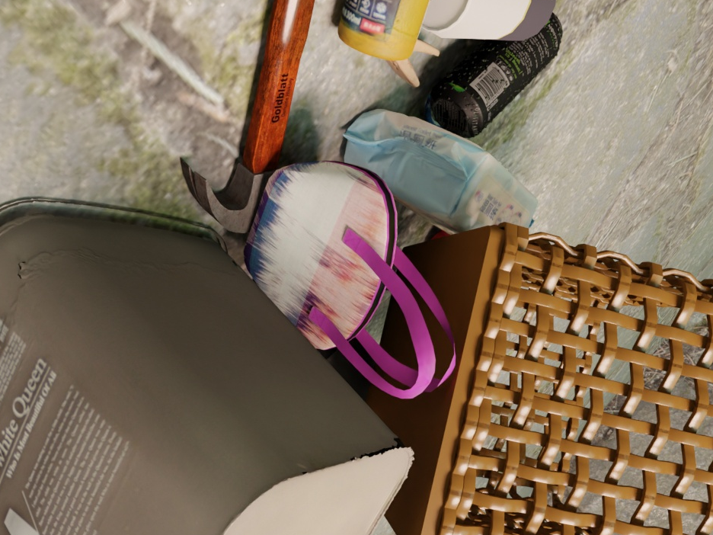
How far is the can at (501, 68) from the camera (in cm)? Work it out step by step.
Opposite edges: (439, 126), (555, 13)
True span ≈ 13.5 cm
Span in the image = √((555 − 439)² + (126 − 13)²) = 162 px
Focal length ≈ 700 px
Distance = focal length × true span ÷ span in the image = 700 × 13.5 ÷ 162 = 58.3 cm
